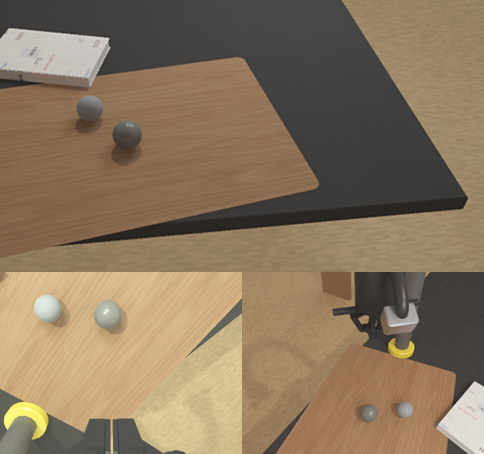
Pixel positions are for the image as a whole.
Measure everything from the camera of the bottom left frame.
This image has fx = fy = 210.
Could you estimate how far the ball near (107, 314) is from the camera? No need to be exact.
0.32 m
What's the range from the camera to point (37, 284)? No need to be exact.
0.34 m
Quick sanity check: point (50, 433) more than 0.91 m out from the camera?
no
What's nearer the camera in this picture, point (38, 383) or point (60, 318)?
point (60, 318)
Could you tell me how far apart point (239, 314) and the ball near (107, 314) really are? No need to be exact.
0.23 m
How far is point (60, 318) to point (37, 284)? No need to be exact.
0.07 m
What distance separates point (239, 314) from the camera? No need to be exact.
0.38 m
